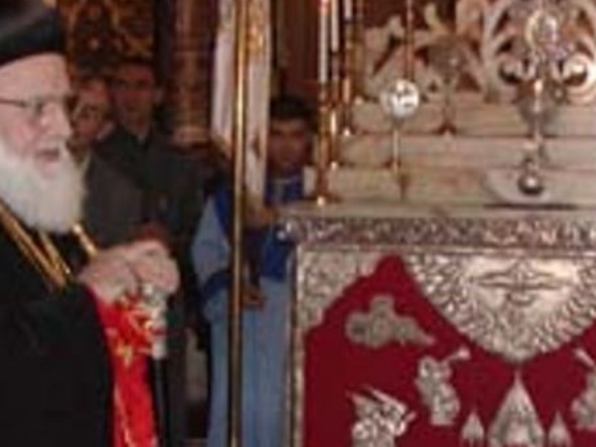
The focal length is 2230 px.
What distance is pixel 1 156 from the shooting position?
13.4 feet

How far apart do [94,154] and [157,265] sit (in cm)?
380

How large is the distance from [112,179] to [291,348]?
33.7 inches

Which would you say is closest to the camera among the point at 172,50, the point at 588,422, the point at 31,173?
the point at 31,173

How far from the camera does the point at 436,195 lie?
714 cm

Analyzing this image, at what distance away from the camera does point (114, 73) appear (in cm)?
1036

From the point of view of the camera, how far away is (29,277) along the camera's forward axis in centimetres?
412

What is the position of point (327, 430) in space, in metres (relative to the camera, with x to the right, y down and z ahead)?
(0.09, 0.65, 7.04)

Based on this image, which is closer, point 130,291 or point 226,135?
point 130,291

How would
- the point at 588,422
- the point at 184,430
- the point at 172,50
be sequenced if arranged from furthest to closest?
the point at 172,50 > the point at 184,430 > the point at 588,422

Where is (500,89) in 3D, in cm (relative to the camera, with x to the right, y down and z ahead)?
(67, -44, 736)

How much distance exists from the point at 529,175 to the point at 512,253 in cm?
27

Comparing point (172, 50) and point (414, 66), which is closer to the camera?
point (414, 66)

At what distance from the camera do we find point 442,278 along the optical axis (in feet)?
22.8

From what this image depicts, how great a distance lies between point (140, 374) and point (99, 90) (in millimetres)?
3841

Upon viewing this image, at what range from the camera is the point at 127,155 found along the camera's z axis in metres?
8.44

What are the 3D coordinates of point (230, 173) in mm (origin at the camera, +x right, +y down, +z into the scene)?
(-237, -175, 7885)

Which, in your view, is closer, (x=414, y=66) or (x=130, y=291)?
(x=130, y=291)

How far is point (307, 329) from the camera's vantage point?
277 inches

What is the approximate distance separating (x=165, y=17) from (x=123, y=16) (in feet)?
0.76

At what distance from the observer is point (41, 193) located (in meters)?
4.12

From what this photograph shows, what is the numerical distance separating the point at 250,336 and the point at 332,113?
1.63 m

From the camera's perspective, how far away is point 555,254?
687 cm
